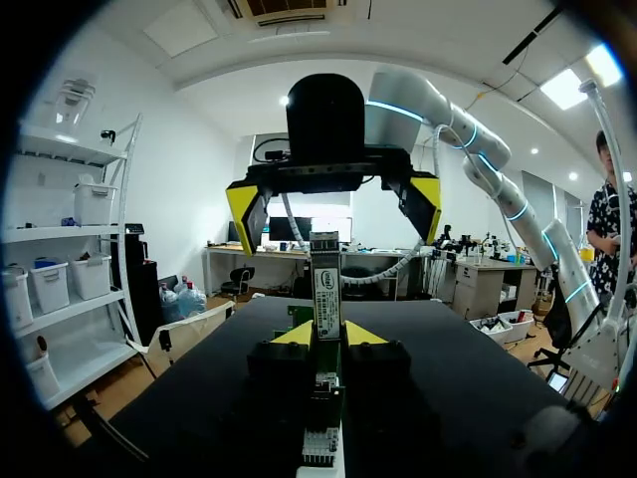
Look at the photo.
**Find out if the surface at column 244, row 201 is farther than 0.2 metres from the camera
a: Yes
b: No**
b

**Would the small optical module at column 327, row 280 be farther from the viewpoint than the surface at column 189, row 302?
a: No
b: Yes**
a

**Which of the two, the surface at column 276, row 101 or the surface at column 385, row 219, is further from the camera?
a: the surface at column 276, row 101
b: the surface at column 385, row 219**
b

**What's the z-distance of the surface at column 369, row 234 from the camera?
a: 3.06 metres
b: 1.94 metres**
a

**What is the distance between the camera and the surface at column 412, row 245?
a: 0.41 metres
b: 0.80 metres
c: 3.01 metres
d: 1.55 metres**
c

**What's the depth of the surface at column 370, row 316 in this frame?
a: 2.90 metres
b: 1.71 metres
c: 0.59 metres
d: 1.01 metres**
c

